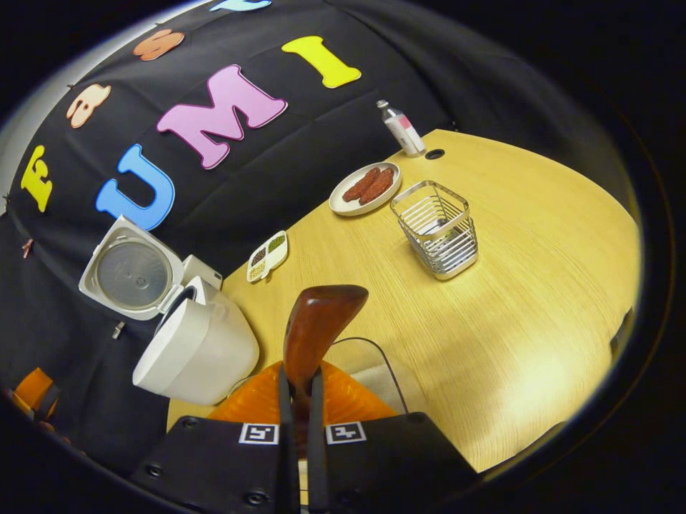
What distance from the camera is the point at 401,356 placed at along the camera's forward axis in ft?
0.828

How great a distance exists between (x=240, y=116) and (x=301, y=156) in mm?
261

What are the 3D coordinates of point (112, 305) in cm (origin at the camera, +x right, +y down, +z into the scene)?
(-56.2, 13.7, 33.7)

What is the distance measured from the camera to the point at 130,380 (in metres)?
0.595

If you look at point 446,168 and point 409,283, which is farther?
point 446,168

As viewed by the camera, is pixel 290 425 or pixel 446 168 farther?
pixel 446 168

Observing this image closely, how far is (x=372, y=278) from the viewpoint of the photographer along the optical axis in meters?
0.371

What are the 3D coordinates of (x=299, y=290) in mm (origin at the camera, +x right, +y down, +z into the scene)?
(-87, 77, 457)

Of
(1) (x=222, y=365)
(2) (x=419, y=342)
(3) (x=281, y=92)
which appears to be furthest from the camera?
(3) (x=281, y=92)

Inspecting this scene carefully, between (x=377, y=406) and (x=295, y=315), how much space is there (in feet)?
0.206

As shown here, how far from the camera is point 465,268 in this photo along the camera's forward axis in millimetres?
279

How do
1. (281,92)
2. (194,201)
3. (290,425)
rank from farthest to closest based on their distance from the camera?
(194,201) → (281,92) → (290,425)

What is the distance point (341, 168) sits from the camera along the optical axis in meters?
0.741

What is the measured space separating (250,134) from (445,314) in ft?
2.449

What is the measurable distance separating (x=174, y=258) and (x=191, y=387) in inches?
13.36

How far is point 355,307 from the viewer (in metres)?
0.094

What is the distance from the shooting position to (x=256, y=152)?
0.634 metres

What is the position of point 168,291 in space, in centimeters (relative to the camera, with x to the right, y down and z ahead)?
(-42.7, 9.8, 44.1)

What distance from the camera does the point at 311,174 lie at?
2.389 feet

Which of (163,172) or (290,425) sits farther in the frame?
(163,172)

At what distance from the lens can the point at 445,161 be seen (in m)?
0.464

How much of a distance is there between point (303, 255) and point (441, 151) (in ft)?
1.545

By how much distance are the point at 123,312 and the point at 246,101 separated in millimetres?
804
